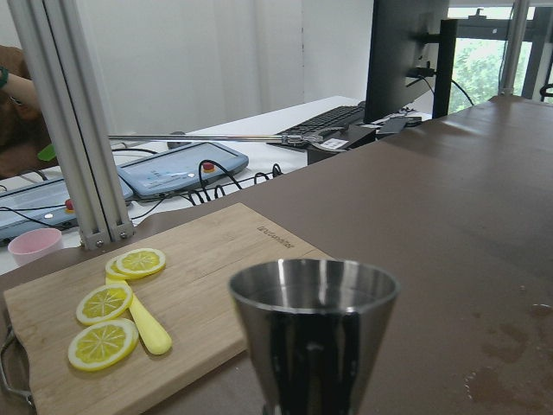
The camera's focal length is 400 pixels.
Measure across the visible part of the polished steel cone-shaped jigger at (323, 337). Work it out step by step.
Physical span: about 4.5 cm
Opposite edges: (246, 337), (381, 337)
Apparent span = 381 - 246 = 135 px
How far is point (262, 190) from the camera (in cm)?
70.8
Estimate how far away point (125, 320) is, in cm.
40.1
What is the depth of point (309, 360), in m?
0.124
